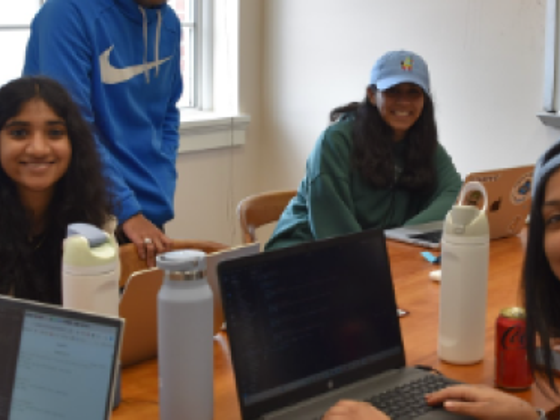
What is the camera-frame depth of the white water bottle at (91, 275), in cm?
123.8
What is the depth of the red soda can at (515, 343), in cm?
152.4
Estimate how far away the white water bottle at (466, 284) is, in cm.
162.5
